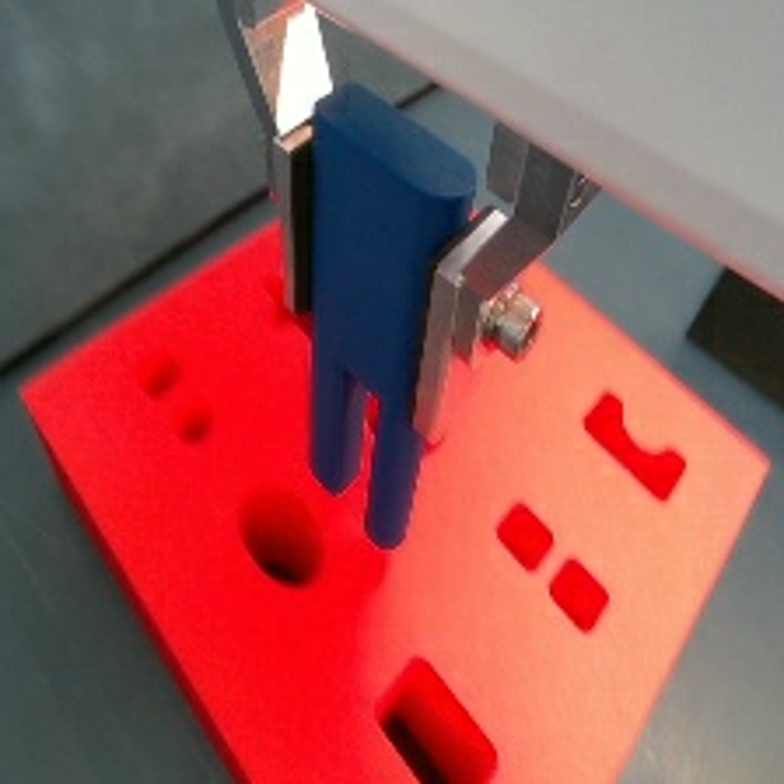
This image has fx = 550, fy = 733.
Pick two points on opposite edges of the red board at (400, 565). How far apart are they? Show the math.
True span ≈ 23.8 cm
Edges: (190, 692), (689, 393)
Span in pixels = sqrt((689 - 190)^2 + (692 - 393)^2) = 582 px
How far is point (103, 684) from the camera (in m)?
0.220
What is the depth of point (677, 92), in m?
0.061
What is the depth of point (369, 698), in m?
0.178
